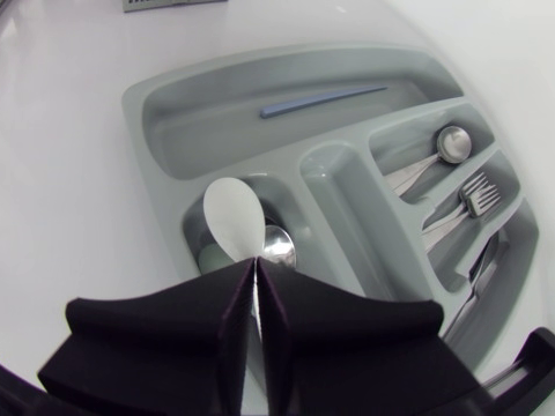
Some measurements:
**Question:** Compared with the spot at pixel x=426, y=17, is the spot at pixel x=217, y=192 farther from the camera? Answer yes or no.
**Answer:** no

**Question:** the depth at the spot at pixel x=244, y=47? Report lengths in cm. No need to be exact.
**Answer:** 23 centimeters

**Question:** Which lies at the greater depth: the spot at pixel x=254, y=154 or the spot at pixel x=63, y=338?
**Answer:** the spot at pixel x=254, y=154

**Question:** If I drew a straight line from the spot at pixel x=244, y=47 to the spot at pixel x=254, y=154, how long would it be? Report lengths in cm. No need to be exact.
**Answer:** 13 centimeters

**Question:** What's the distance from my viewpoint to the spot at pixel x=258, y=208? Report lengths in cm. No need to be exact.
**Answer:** 12 centimeters

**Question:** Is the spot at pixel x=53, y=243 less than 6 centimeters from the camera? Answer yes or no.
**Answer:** no

